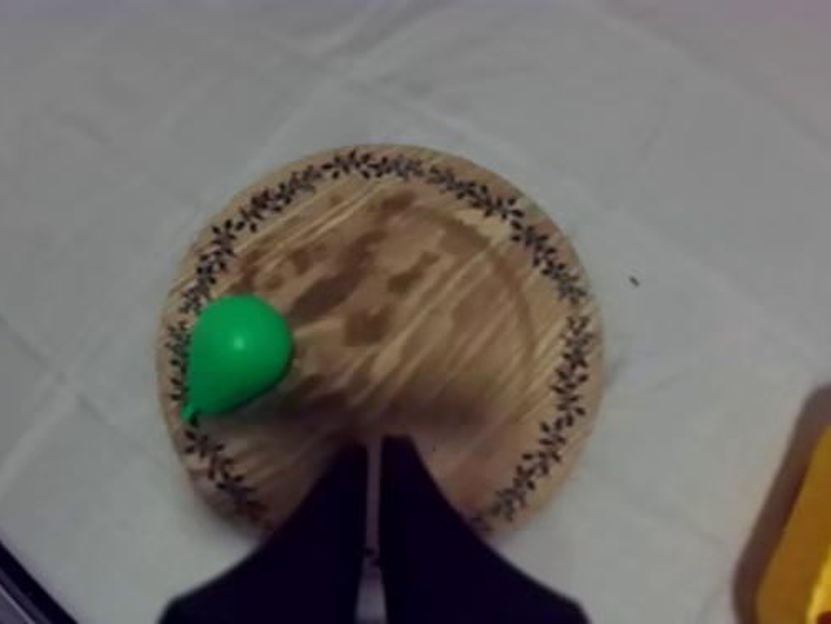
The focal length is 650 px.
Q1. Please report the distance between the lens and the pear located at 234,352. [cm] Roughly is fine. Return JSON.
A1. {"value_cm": 39}

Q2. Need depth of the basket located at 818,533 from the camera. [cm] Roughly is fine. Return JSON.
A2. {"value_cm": 32}

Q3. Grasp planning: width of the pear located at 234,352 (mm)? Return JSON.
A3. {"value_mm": 65}

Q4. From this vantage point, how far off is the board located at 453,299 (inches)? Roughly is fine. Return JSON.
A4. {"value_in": 18}

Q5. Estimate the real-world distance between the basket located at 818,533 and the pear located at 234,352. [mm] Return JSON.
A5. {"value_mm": 387}

